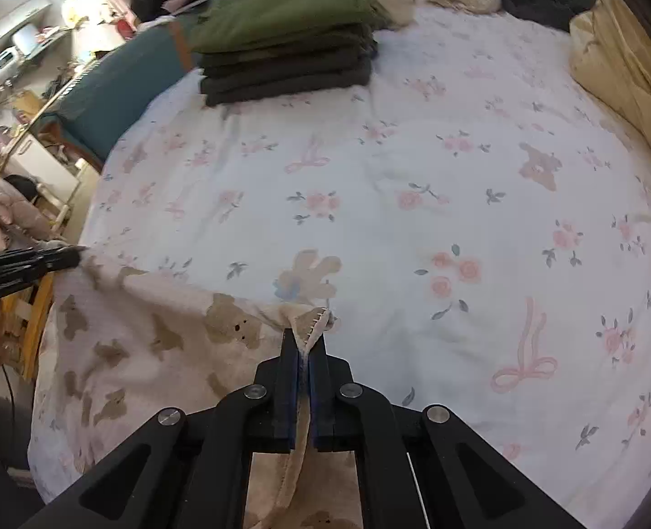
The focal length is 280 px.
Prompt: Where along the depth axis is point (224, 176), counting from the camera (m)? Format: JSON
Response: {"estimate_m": 0.269}

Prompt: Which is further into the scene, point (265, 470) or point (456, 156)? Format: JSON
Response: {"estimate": "point (456, 156)"}

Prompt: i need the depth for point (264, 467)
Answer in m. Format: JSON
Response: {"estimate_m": 0.113}

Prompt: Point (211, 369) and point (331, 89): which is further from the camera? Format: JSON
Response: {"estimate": "point (331, 89)"}

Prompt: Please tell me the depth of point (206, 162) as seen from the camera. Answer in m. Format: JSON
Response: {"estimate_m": 0.293}

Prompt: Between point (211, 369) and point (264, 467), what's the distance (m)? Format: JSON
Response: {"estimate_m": 0.063}

